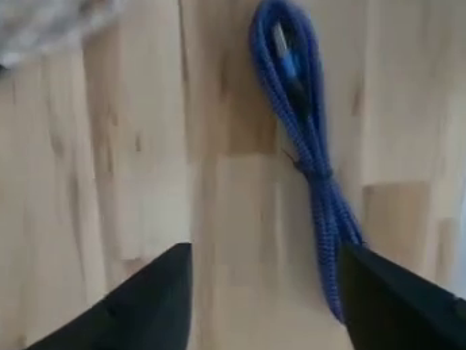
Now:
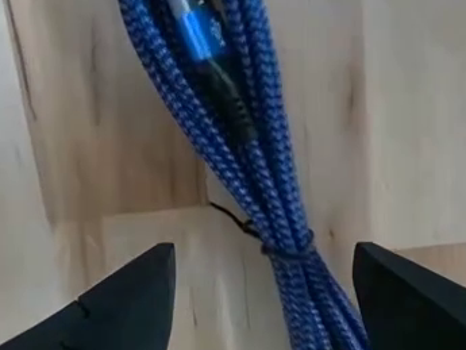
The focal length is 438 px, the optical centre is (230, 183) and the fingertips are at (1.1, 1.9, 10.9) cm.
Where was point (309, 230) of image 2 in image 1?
[331, 167]
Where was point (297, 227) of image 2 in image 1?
[327, 164]
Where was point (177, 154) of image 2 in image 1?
[263, 124]
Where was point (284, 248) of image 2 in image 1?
[320, 175]
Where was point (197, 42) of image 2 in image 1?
[289, 67]
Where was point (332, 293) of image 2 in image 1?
[342, 202]
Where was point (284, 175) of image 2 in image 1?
[323, 135]
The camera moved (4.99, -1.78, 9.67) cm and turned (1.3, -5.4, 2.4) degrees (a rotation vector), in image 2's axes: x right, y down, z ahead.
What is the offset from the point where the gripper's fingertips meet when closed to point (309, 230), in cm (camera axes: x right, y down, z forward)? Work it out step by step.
Same point in image 1: (331, 167)
Lens distortion: small
Corrected for the turn = (331, 167) rotated by (-1.3, 5.4, -2.4) degrees = (375, 171)
Disparity in x = 375 - 309 = 66 px
Pixels from centre = 375 - 230 = 145 px
Depth = (focal length × move right - pixels from centre × move ahead) / disparity = (438 × 4.99 - 145 × 9.67) / 66 = (2185.62 - 1402.15) / 66 = 783.47 / 66 = 11.9 cm
Right of the camera = (x - centre x) × depth / focal length = (309 - 230) × 11.9 / 438 = 2.1 cm
Down from the camera = (y - centre y) × depth / focal length = (230 - 183) × 11.9 / 438 = 1.3 cm
Offset = (right, down, depth) - fingertips = (2.1, 1.3, 11.9) - (1.1, 1.9, 10.9) = (1.0, -0.6, 1.0) cm
If I closed now, would that point be between the fingertips? maybe
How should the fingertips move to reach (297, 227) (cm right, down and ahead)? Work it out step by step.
Same point in image 1: (327, 164)
Lens distortion: small
Corrected for the turn = (327, 164) rotated by (-1.3, 5.4, -2.4) degrees = (371, 169)
Disparity in x = 371 - 297 = 74 px
Pixels from centre = 371 - 230 = 141 px
Depth = (focal length × move right - pixels from centre × move ahead) / disparity = (438 × 4.99 - 141 × 9.67) / 74 = (2185.62 - 1363.47) / 74 = 822.15 / 74 = 11.1 cm
Right of the camera = (x - centre x) × depth / focal length = (297 - 230) × 11.1 / 438 = 1.7 cm
Down from the camera = (y - centre y) × depth / focal length = (227 - 183) × 11.1 / 438 = 1.1 cm
Offset = (right, down, depth) - fingertips = (1.7, 1.1, 11.1) - (1.1, 1.9, 10.9) = (0.6, -0.8, 0.2) cm
If I closed now, would that point be between the fingertips? maybe
